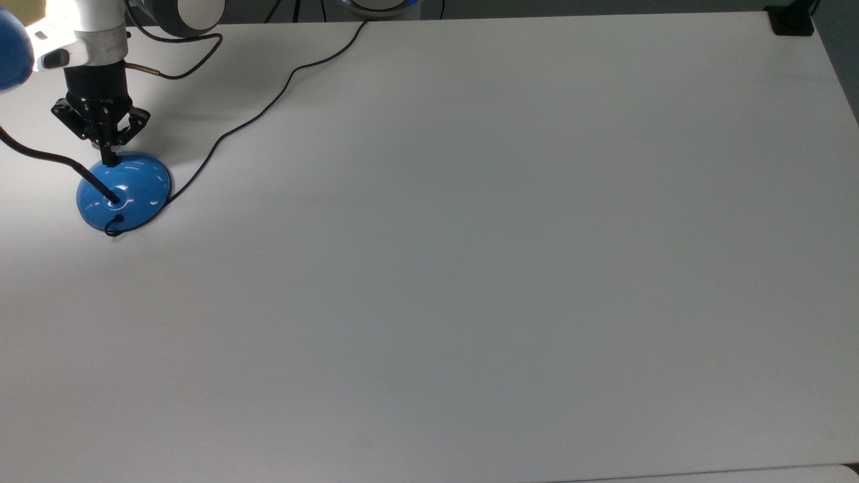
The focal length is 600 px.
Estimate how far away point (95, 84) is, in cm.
78.5
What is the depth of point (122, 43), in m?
0.778
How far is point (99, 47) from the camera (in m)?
0.751
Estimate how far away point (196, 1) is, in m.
0.717
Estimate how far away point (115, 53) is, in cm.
77.3
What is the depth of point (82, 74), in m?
0.773
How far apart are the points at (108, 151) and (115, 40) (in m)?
0.191
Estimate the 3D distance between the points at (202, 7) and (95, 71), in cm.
17.8
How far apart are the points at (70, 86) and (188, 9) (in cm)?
21.4
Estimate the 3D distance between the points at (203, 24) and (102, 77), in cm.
16.3
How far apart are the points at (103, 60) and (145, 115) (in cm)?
11.1
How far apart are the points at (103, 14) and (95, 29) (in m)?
0.020
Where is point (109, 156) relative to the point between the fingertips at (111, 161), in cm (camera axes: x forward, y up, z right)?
-1.9, 0.4, 0.8
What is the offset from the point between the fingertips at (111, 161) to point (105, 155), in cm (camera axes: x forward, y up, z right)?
-2.1, 0.5, 0.2
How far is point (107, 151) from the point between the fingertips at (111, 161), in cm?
2.8
